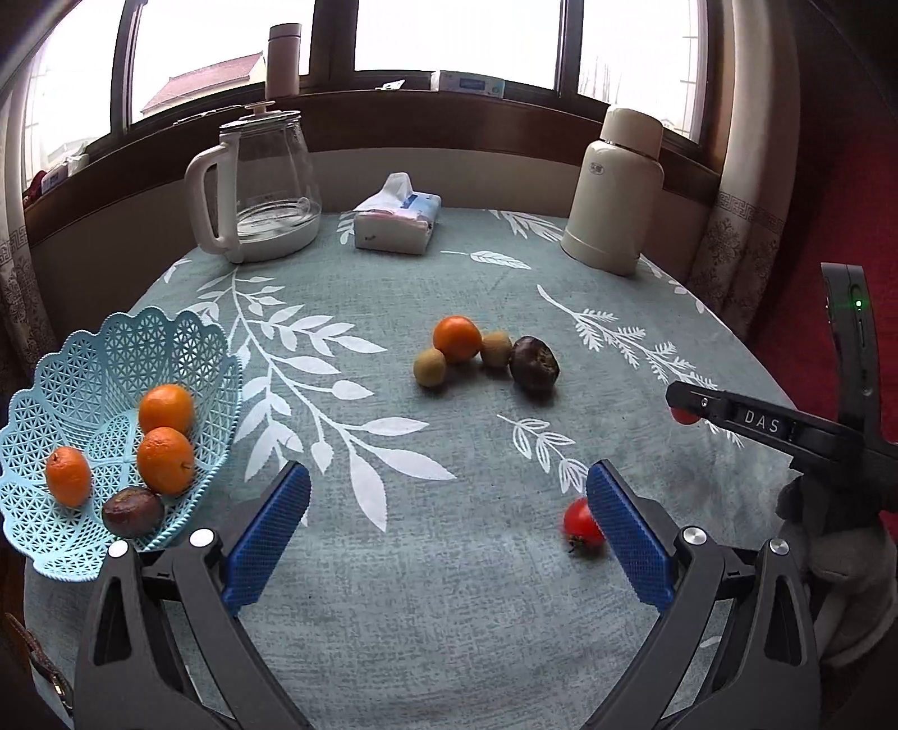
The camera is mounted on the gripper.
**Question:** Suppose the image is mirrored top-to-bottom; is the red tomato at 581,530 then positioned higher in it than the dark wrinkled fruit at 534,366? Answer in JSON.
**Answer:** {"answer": "yes"}

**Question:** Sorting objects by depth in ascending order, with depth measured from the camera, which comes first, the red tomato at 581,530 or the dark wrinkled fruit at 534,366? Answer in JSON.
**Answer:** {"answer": "the red tomato"}

